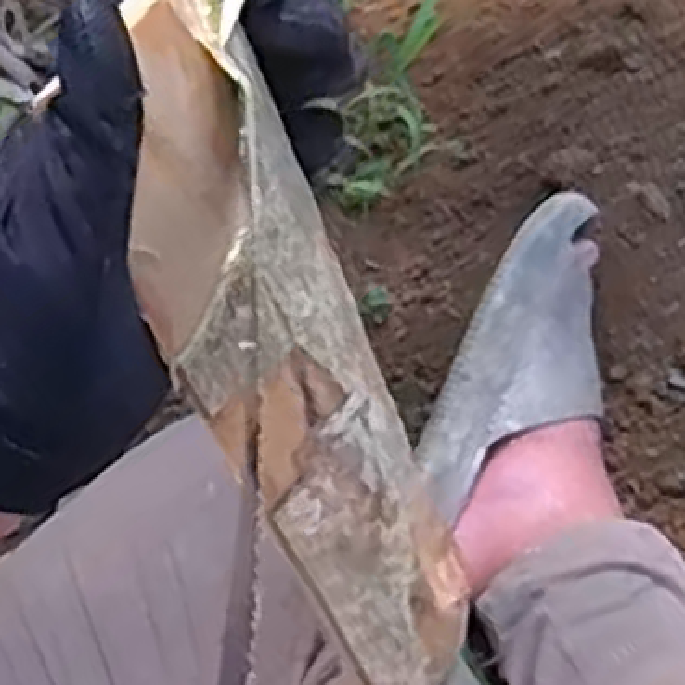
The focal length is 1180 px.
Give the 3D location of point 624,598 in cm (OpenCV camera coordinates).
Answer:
(15.6, 14.2, 64.2)

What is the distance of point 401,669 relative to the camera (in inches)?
21.70

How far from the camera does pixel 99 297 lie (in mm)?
323

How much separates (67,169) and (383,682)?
32.5 centimetres

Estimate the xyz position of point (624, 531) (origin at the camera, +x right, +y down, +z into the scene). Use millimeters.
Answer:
(168, 112, 691)

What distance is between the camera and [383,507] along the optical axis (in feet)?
1.619

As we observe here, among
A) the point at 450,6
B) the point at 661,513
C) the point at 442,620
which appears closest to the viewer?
the point at 442,620

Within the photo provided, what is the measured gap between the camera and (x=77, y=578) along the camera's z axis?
593 mm

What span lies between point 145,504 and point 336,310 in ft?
0.736

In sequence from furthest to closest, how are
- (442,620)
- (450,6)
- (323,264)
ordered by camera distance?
(450,6) > (442,620) > (323,264)

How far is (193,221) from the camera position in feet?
1.224

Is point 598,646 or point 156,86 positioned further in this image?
point 598,646

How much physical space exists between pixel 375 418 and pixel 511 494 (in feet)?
0.851

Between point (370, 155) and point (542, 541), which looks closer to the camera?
point (542, 541)

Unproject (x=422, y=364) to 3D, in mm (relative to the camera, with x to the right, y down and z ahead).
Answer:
(60, 17, 884)

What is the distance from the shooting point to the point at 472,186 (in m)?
0.981

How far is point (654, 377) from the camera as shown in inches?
31.36

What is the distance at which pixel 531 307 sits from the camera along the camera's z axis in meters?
0.751

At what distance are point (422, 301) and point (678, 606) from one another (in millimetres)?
358

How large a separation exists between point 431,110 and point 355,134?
0.236ft

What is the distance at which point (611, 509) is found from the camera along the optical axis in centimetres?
70.1

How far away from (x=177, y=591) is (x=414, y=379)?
1.131ft

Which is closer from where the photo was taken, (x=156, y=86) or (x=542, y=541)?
(x=156, y=86)
